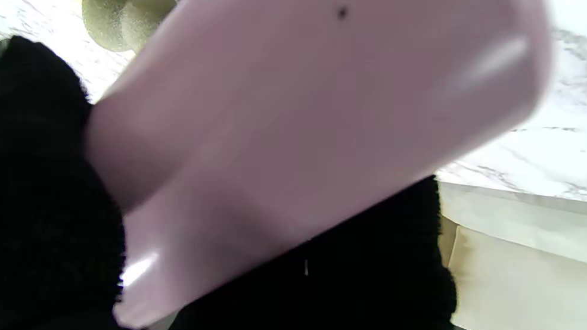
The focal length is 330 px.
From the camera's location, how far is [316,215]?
0.088m

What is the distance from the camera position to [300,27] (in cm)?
6.7

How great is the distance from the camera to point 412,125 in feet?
0.250

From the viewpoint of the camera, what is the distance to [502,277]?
0.495 meters

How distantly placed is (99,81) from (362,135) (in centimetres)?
63.0

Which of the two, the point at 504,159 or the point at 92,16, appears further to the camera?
the point at 504,159

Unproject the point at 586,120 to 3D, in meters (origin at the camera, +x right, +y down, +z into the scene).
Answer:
(0.187, -0.028, 0.233)

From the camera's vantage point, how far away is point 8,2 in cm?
38.3

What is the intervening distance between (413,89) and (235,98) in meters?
0.037

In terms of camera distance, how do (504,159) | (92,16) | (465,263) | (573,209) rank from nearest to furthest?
1. (92,16)
2. (504,159)
3. (573,209)
4. (465,263)

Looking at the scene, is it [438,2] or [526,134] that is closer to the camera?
[438,2]

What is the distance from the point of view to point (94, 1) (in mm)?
224

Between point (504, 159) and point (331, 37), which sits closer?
point (331, 37)

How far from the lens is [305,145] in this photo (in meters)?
0.077

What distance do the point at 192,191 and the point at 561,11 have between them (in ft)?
0.613

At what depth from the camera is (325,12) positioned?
0.066 meters

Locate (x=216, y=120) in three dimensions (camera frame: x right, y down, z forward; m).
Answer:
(-0.018, -0.010, 0.073)

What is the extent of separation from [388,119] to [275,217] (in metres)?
0.037

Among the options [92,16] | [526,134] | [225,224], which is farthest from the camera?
[526,134]

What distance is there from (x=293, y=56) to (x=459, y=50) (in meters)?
0.032

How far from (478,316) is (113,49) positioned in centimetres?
56.6

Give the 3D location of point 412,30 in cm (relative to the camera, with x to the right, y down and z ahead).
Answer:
(2.2, -2.5, 6.7)

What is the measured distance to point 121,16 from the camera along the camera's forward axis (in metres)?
0.228
